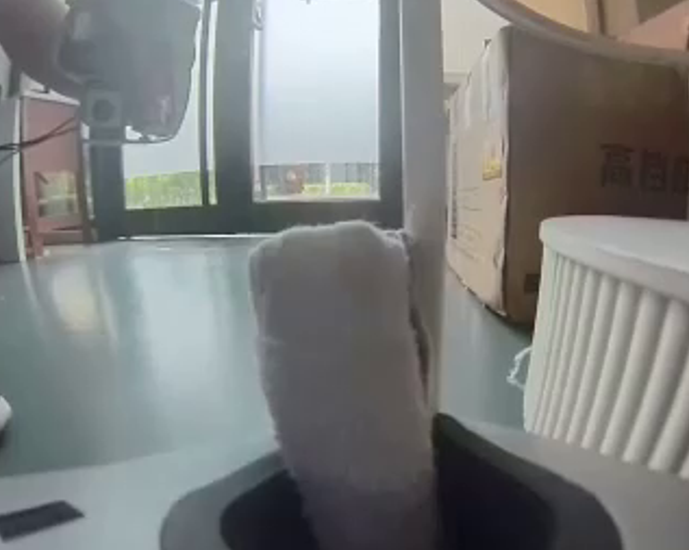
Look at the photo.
For this photo, is the cloth near 346,420 or point 235,205 closer to the camera? Answer: cloth near 346,420
For this photo, is point 205,433 or point 281,205 closer to the camera? Answer: point 205,433
For this photo, is point 333,120 or point 496,9 closer to the camera? Answer: point 496,9
For this photo, is point 194,194 or point 635,5 closer to the camera? Answer: point 635,5
Give me the direct distance from the cloth near 346,420 to point 333,120. Answer in cm. Answer: 153.2
